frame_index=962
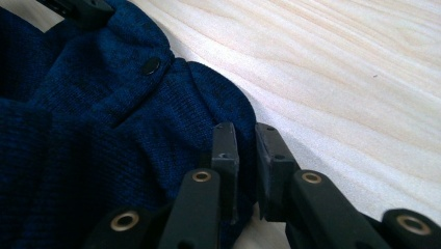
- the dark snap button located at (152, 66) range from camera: 11.3 centimetres
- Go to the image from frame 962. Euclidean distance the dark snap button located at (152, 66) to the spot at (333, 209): 9.8 centimetres
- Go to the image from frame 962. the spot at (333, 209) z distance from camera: 5.4 centimetres
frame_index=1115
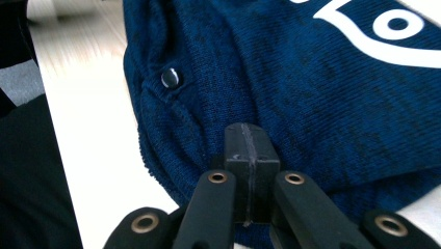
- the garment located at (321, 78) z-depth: 14.3 centimetres
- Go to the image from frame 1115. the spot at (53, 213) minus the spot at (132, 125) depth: 6.5 centimetres
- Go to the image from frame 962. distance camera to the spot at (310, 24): 14.0 centimetres
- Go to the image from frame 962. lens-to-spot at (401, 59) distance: 12.3 centimetres
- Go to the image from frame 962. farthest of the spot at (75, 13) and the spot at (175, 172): the spot at (75, 13)
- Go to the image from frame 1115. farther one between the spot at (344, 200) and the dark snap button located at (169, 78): the dark snap button located at (169, 78)
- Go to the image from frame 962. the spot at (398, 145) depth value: 10.7 centimetres
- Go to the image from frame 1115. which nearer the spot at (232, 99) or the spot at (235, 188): the spot at (235, 188)
